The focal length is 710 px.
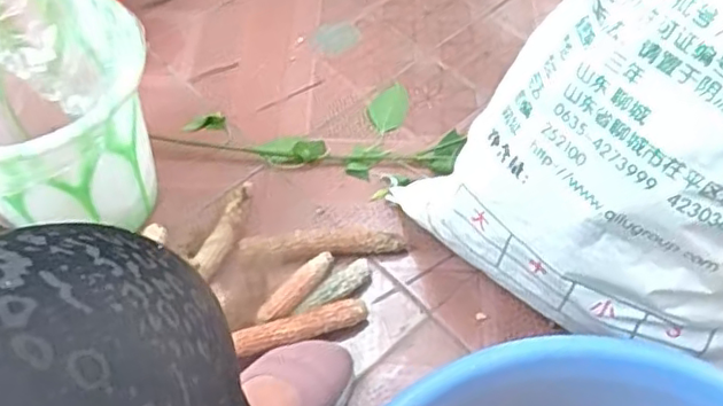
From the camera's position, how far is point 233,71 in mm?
1013

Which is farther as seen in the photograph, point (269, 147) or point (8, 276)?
point (269, 147)

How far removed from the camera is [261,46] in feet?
3.399

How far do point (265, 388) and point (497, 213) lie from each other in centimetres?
28.3

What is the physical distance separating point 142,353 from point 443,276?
568mm

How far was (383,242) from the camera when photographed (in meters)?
0.839

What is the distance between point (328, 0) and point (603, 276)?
25.37 inches

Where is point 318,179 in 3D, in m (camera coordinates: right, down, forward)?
(-0.055, -0.030, 0.911)

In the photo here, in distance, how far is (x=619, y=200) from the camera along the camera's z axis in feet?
1.917

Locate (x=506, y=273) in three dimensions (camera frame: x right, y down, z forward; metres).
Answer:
(0.148, 0.072, 0.722)

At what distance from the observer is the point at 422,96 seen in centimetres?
99.1

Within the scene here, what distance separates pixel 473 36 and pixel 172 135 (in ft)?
1.523

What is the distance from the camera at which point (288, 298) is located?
2.539 ft

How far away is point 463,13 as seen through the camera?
3.566ft

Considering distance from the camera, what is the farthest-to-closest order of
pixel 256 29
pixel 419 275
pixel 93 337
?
pixel 256 29, pixel 419 275, pixel 93 337

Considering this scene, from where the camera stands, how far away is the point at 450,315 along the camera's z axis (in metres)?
0.802

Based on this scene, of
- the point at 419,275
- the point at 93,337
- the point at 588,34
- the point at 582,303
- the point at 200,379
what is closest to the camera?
the point at 93,337

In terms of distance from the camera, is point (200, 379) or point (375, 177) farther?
point (375, 177)

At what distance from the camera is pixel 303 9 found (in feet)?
3.537

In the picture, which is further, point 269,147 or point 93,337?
point 269,147

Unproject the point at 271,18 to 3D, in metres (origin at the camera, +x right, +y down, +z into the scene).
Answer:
(-0.136, -0.278, 1.067)

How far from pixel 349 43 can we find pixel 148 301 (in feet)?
2.594

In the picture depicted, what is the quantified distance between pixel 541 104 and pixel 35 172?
0.465 m
